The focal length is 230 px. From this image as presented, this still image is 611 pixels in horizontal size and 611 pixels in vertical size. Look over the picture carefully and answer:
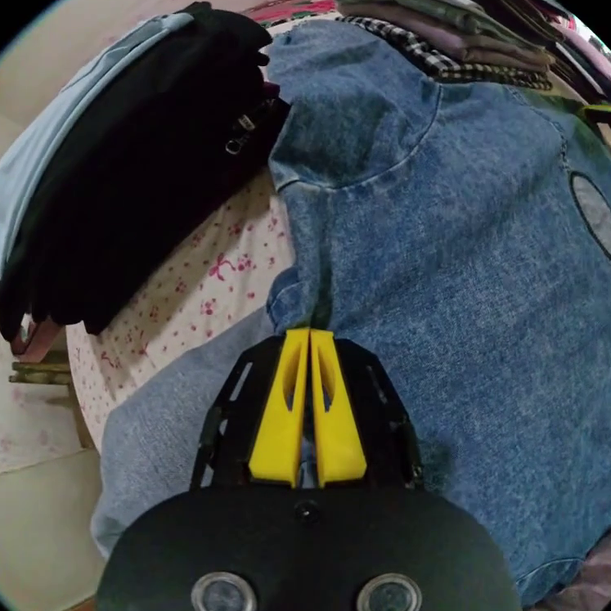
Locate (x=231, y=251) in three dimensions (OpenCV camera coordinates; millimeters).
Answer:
(-72, -54, 219)

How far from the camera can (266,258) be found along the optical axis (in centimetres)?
20.9

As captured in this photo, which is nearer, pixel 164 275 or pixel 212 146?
pixel 212 146

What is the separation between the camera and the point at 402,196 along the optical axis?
6.87 inches

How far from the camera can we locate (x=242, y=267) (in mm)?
213

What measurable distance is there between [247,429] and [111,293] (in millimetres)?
267

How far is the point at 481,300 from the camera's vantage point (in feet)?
0.477

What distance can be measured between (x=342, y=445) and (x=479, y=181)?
0.727 feet

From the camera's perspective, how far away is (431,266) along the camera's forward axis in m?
0.155

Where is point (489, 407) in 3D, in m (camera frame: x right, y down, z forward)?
(0.139, 0.072, 0.128)

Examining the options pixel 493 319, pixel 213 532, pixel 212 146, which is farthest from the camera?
pixel 212 146

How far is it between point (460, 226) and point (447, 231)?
1.3cm

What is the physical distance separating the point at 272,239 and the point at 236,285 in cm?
5.4

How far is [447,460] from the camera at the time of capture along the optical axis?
0.420 ft

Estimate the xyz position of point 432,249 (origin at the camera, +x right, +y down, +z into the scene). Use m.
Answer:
(0.093, -0.043, 0.155)

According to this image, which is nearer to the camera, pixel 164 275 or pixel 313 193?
pixel 313 193

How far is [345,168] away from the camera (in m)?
0.179

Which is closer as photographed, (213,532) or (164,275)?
(213,532)

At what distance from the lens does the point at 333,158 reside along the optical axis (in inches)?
6.63

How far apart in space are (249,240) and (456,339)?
197 millimetres

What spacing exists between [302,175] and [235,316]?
13.1 cm

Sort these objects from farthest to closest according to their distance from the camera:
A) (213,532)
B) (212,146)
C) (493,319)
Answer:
(212,146), (493,319), (213,532)

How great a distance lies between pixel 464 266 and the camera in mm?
151
